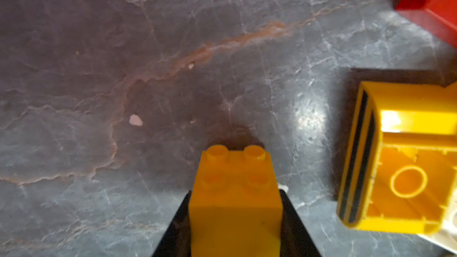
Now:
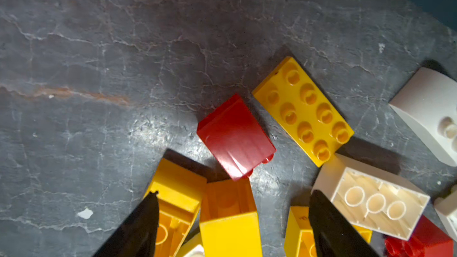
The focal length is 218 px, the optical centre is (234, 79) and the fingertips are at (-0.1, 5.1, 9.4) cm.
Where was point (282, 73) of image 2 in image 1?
out of view
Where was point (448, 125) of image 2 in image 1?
out of view
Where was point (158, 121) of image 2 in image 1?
[334, 35]
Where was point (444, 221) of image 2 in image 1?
out of view
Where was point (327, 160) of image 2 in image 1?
out of view
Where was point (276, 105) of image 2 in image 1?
out of view
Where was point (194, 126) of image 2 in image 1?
[390, 18]
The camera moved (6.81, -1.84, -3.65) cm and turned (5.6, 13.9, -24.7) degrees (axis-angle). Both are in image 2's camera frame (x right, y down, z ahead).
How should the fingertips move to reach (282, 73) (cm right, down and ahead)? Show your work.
Same point in image 1: out of view, so can't triangulate
Estimated depth ≈ 12.9 cm
Right of the camera = (x - centre x) · depth / focal length = (282 - 234) · 12.9 / 218 = 2.8 cm
Down from the camera = (y - centre y) · depth / focal length = (73 - 79) · 12.9 / 218 = -0.4 cm
Offset = (right, down, depth) - fingertips = (2.8, -0.4, 12.9) - (-0.1, 5.1, 9.4) = (2.9, -5.5, 3.5) cm
Is that point where the fingertips would close? no
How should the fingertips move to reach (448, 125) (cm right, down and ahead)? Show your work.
Same point in image 1: out of view, so can't triangulate
Estimated depth ≈ 13.1 cm
Right of the camera ≈ 12.9 cm
Down from the camera ≈ 2.6 cm
Offset = (right, down, depth) - fingertips = (12.9, 2.6, 13.1) - (-0.1, 5.1, 9.4) = (13.0, -2.5, 3.7) cm
Is that point where the fingertips would close? no
